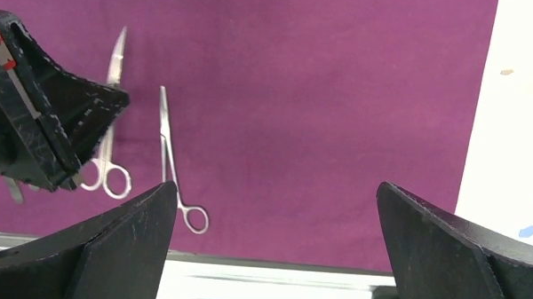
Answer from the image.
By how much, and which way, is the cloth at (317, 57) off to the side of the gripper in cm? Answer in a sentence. With respect to the gripper tips, the lateral displacement of the cloth at (317, 57) is 3.1 centimetres right.
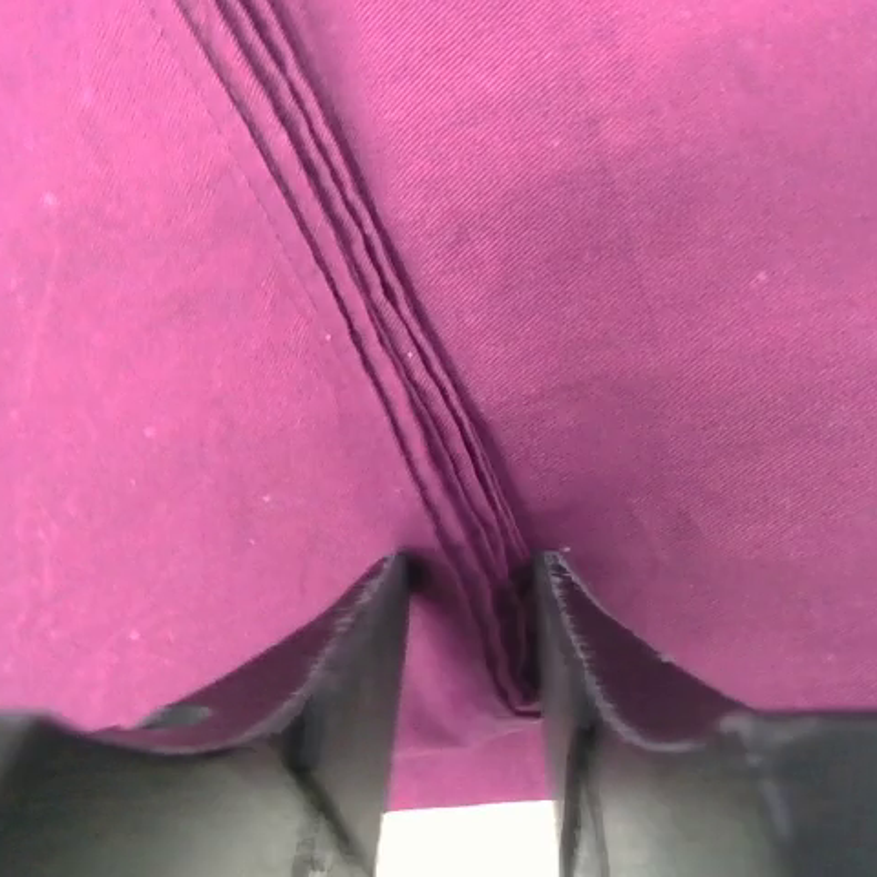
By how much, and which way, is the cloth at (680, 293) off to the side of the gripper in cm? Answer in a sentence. With respect to the gripper tips, the lateral displacement of the cloth at (680, 293) is 3.8 centimetres right.
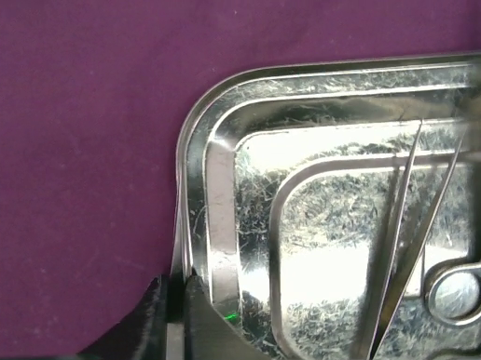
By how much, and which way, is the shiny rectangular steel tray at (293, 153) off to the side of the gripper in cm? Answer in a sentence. With respect to the gripper tips, the lateral displacement of the shiny rectangular steel tray at (293, 153) is 4.5 centimetres right.
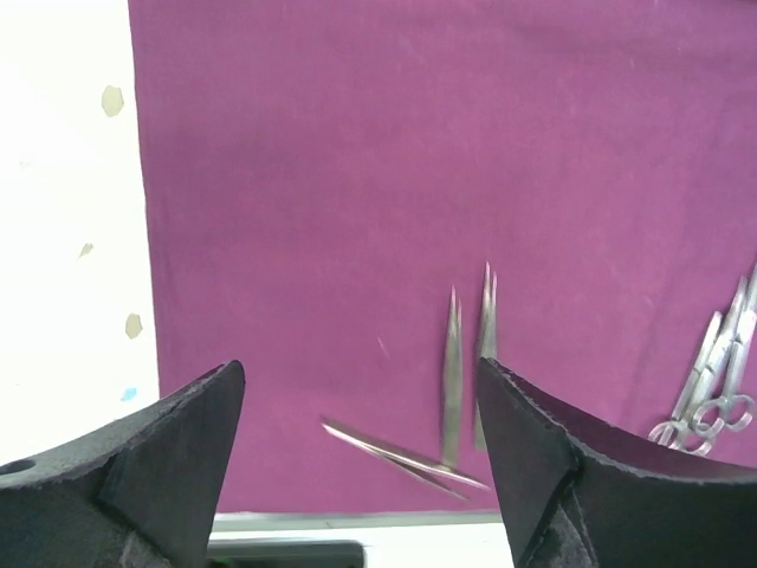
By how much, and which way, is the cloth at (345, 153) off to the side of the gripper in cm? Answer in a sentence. With respect to the gripper tips, the lateral displacement of the cloth at (345, 153) is 1.2 centimetres left.
